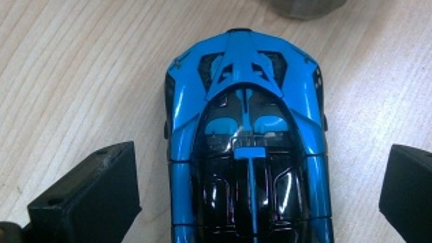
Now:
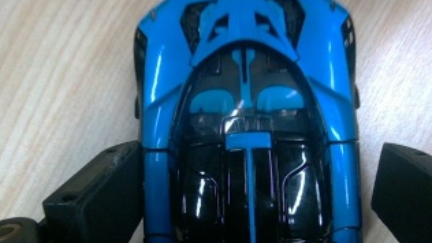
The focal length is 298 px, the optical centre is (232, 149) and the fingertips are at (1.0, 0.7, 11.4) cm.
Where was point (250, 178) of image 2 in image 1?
[251, 178]
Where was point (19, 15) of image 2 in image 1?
[66, 60]
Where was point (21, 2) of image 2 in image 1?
[68, 50]
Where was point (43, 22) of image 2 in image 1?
[85, 65]
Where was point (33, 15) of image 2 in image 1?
[77, 60]
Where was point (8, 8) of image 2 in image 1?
[58, 55]
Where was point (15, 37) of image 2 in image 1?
[63, 76]
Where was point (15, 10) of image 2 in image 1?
[63, 56]
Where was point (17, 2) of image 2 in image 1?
[64, 50]
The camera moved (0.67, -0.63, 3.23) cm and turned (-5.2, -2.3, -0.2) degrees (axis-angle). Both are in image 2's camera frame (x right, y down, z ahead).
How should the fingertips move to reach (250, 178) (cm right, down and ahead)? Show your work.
Same point in image 1: (251, 178)
Lens distortion: small
Corrected for the turn = (251, 178) rotated by (5.2, 2.3, 0.2) degrees = (263, 151)
Shift in y = 151 - 178 = -27 px
Pixels from centre = 151 - 149 = 2 px
Depth = (focal length * move down - pixels from centre * move ahead) / shift = (298 * (-0.63) - 2 * 3.23) / (-27) = (-187.74 - 6.46) / (-27) = -194.2 / (-27) = 7.2 cm
Right of the camera = (x - centre x) * depth / focal length = (250 - 232) * 7.2 / 298 = 0.4 cm
Down from the camera = (y - centre y) * depth / focal length = (178 - 149) * 7.2 / 298 = 0.7 cm
Offset = (right, down, depth) - fingertips = (0.4, 0.7, 7.2) - (1.0, 0.7, 11.4) = (-0.6, 0.0, -4.2) cm
Between the fingers? maybe
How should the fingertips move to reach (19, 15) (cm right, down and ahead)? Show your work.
Same point in image 1: (66, 60)
Lens distortion: small
Corrected for the turn = (66, 60) rotated by (5.2, 2.3, 0.2) degrees = (77, 31)
Shift in x = 77 - 19 = 58 px
Pixels from centre = 77 - 232 = -155 px
Depth = (focal length * move right - pixels from centre * move ahead) / shift = (298 * 0.67 - (-155) * 3.23) / 58 = (199.66 - (-500.65)) / 58 = 700.31 / 58 = 12.1 cm
Right of the camera = (x - centre x) * depth / focal length = (19 - 232) * 12.1 / 298 = -8.6 cm
Down from the camera = (y - centre y) * depth / focal length = (15 - 149) * 12.1 / 298 = -5.4 cm
Offset = (right, down, depth) - fingertips = (-8.6, -5.4, 12.1) - (1.0, 0.7, 11.4) = (-9.6, -6.1, 0.7) cm
Between the fingers? no
